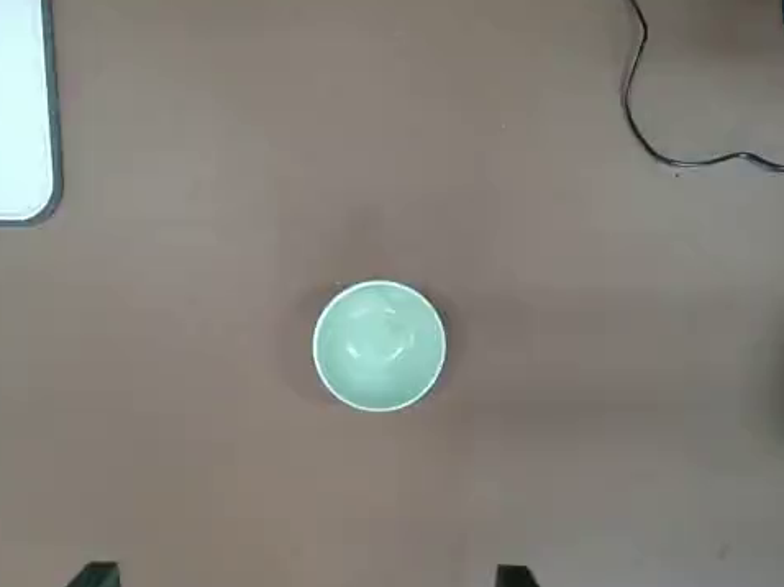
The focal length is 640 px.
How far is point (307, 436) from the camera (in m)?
0.650
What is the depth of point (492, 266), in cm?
61.6
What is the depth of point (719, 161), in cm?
59.6
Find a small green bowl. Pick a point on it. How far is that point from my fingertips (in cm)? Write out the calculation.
Where the fingertips would meet: pixel (311, 576), depth ≈ 15.6 cm
Small green bowl: pixel (378, 332), depth ≈ 61.4 cm
Forward = object depth - fingertip depth = 61.4 - 15.6 = 45.8 cm
Right of the fingertips ≈ 4.0 cm
Down from the fingertips ≈ -8.7 cm
Total distance = √(forward² + right² + down²) = √(45.8² + 4.0² + (-8.7)²) = 46.8 cm
